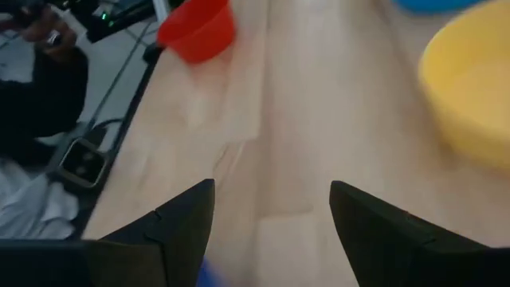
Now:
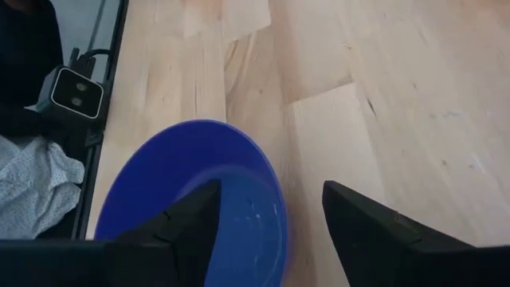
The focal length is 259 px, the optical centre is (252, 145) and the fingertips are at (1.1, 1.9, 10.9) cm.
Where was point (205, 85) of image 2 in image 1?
[194, 178]
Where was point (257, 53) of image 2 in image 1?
[242, 162]
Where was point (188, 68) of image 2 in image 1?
[184, 157]
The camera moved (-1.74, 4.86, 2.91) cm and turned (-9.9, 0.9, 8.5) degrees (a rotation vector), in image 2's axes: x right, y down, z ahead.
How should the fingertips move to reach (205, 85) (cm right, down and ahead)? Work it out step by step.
Match in image 1: (194, 178)
Lens distortion: small
Corrected for the turn = (194, 178) rotated by (9.9, -0.9, -8.5) degrees = (192, 142)
Disparity in y = 142 - 85 = 57 px
Pixels from centre = 142 - 145 = -3 px
Depth = (focal length * move down - pixels from centre * move ahead) / disparity = (259 * 4.86 - (-3) * 2.91) / 57 = (1258.74 - (-8.73)) / 57 = 1267.47 / 57 = 22.2 cm
Right of the camera = (x - centre x) * depth / focal length = (205 - 252) * 22.2 / 259 = -4.0 cm
Down from the camera = (y - centre y) * depth / focal length = (85 - 145) * 22.2 / 259 = -5.1 cm
Offset = (right, down, depth) - fingertips = (-4.0, -5.1, 22.2) - (1.1, 1.9, 10.9) = (-5.1, -7.0, 11.3) cm
Between the fingers? no
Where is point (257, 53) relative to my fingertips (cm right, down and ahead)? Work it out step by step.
Match in image 1: (242, 162)
Lens distortion: small
Corrected for the turn = (242, 162) rotated by (9.9, -0.9, -8.5) degrees = (237, 119)
Disparity in y = 119 - 53 = 66 px
Pixels from centre = 119 - 145 = -26 px
Depth = (focal length * move down - pixels from centre * move ahead) / disparity = (259 * 4.86 - (-26) * 2.91) / 66 = (1258.74 - (-75.66)) / 66 = 1334.4 / 66 = 20.2 cm
Right of the camera = (x - centre x) * depth / focal length = (257 - 252) * 20.2 / 259 = 0.4 cm
Down from the camera = (y - centre y) * depth / focal length = (53 - 145) * 20.2 / 259 = -7.2 cm
Offset = (right, down, depth) - fingertips = (0.4, -7.2, 20.2) - (1.1, 1.9, 10.9) = (-0.7, -9.1, 9.3) cm
Between the fingers? no
